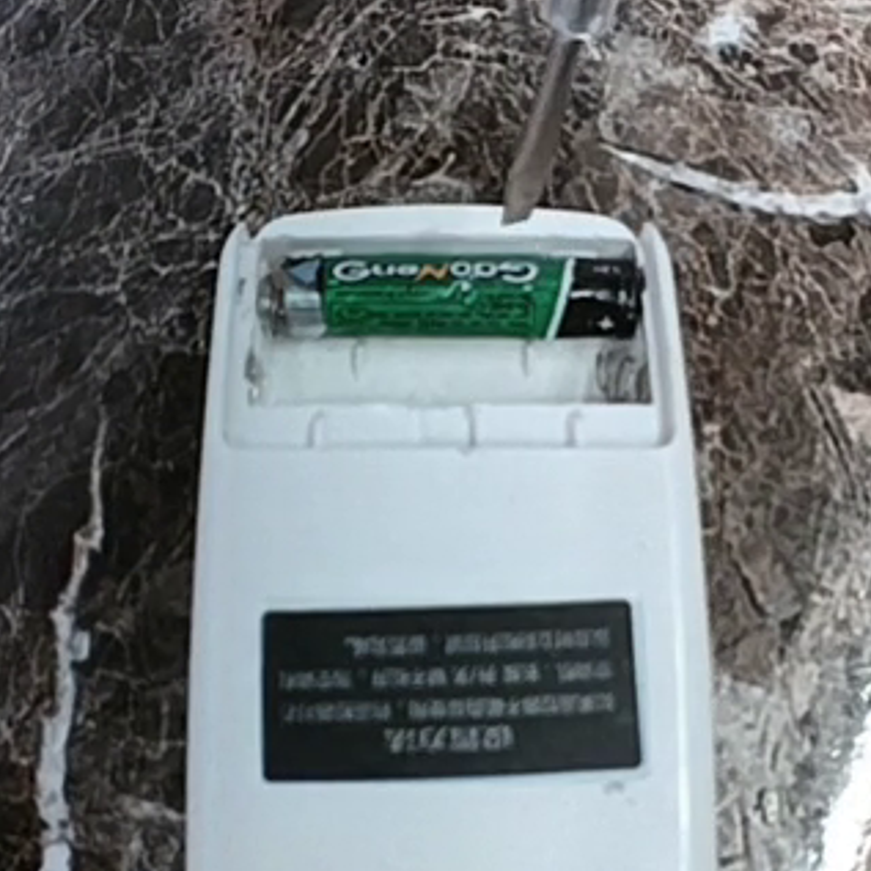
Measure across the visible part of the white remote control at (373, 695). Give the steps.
Actual size ≈ 5.3 cm
Edge pixels: (190, 695), (710, 695)
Size in pixels = 710 - 190 = 520 px
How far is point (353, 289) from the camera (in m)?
0.109
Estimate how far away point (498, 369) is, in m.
0.110
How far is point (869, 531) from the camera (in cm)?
13.5
